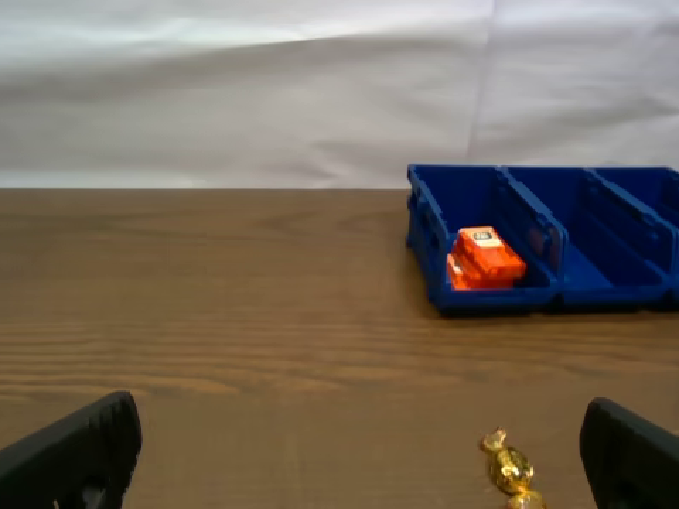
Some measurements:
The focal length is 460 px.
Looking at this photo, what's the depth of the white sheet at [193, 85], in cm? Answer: 53.7 centimeters
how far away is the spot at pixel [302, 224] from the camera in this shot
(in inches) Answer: 20.9 inches
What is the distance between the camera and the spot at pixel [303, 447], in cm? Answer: 28.0 centimeters
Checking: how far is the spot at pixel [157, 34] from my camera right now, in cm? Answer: 50.9 centimeters
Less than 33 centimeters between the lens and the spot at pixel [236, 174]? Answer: no
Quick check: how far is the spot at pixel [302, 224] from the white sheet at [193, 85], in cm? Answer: 20.6 centimeters
